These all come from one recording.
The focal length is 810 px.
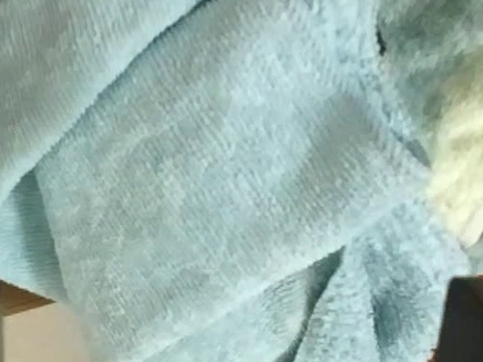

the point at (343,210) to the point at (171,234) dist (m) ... 0.048
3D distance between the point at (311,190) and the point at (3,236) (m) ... 0.099
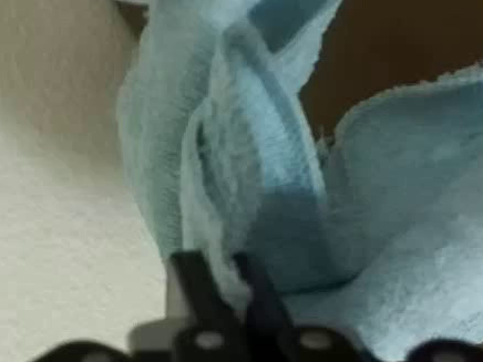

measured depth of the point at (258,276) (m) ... 0.160
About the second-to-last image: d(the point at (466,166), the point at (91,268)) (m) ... 0.119
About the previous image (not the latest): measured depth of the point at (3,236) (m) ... 0.255
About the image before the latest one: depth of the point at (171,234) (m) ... 0.235
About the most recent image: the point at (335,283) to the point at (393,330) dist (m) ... 0.016
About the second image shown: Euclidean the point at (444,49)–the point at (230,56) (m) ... 0.197
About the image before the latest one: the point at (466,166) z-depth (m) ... 0.269
